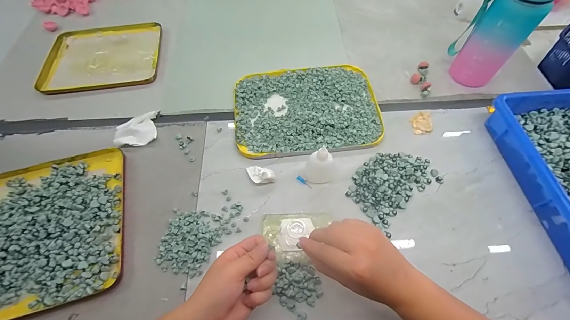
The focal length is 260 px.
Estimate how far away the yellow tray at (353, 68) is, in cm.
50.3
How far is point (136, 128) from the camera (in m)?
0.495
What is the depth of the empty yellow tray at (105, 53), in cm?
61.5
